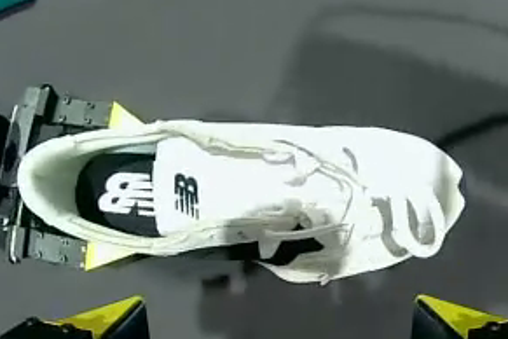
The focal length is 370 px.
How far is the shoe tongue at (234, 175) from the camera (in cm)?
19.6
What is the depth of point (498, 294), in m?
0.283
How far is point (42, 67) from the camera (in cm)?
29.5
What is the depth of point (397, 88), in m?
0.302
